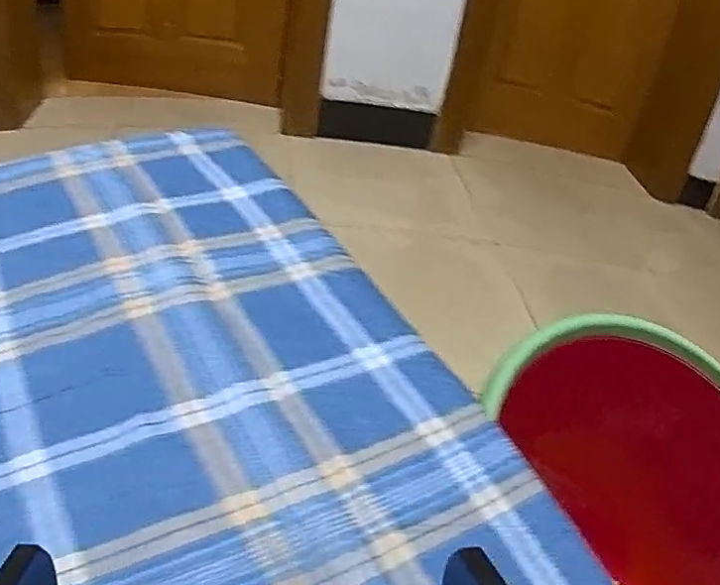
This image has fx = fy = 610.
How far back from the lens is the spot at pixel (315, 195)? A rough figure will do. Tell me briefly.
Looks like 1.5 m.

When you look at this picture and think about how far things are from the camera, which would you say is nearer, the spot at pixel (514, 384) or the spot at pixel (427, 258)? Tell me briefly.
The spot at pixel (514, 384), by the look of it.

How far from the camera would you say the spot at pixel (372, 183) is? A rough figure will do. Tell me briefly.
1.6 m from the camera.

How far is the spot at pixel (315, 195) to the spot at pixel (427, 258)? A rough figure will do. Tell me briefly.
approx 0.3 m

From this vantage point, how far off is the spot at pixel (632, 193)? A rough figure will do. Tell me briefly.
It's about 2.0 m away.

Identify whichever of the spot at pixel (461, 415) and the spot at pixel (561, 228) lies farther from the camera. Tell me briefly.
Looks like the spot at pixel (561, 228).

